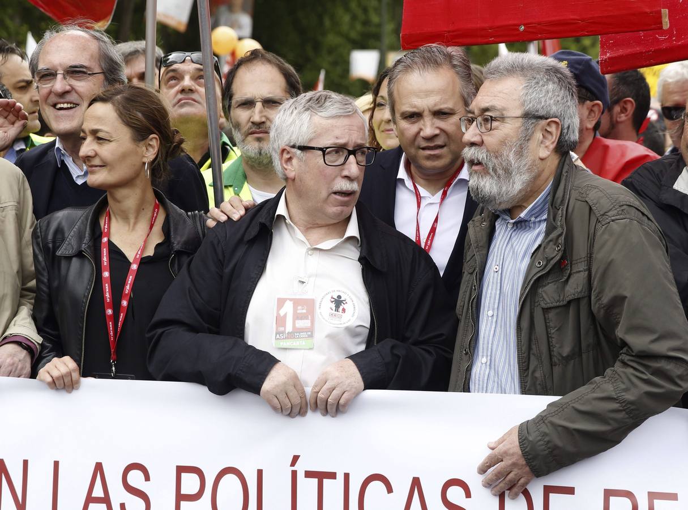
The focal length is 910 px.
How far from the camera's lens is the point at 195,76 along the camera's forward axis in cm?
612

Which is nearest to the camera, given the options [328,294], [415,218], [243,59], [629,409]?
[629,409]

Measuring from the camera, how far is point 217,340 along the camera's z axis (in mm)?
3348

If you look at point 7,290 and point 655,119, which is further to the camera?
point 655,119

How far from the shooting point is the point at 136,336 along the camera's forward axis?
378cm

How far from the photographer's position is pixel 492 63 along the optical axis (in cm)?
363

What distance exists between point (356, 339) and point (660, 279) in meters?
1.14

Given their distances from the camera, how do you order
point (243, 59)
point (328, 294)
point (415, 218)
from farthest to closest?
point (243, 59) → point (415, 218) → point (328, 294)

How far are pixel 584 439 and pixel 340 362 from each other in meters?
0.88

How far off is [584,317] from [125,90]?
7.32 feet

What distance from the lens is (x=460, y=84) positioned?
425cm

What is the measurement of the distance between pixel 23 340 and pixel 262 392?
3.38 ft

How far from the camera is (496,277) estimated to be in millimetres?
3482

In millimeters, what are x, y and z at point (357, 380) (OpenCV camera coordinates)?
(49, 449, 3273)

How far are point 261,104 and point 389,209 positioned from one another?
1.07m

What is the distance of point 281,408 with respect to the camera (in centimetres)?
328

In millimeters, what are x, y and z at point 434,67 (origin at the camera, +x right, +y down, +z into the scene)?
(417, -870, 4238)

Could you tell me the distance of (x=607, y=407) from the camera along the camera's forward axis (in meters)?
2.97

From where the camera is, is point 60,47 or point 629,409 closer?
point 629,409

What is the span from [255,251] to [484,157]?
965 mm

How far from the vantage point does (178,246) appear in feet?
12.7

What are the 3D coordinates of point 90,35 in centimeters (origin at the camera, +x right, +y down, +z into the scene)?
(-134, -116, 483)
